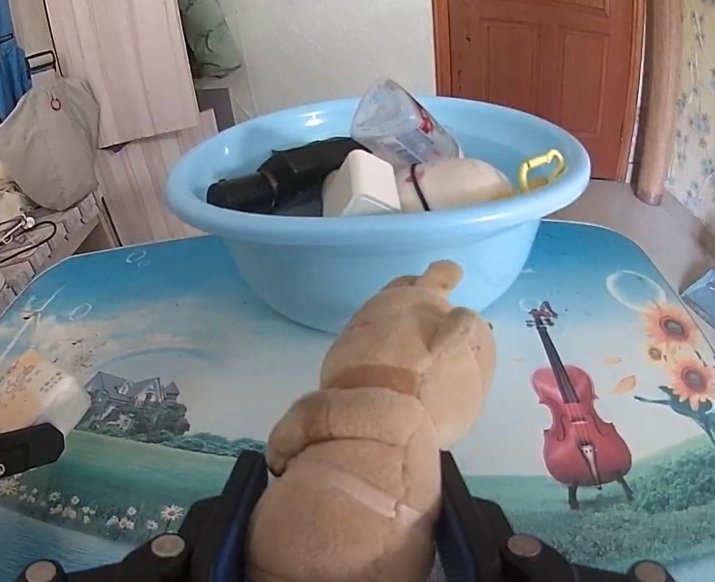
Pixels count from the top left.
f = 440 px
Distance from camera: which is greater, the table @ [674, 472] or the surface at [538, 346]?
The surface at [538, 346].

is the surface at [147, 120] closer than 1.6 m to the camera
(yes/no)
Yes.

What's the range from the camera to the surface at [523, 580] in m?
Approx. 0.062 m.

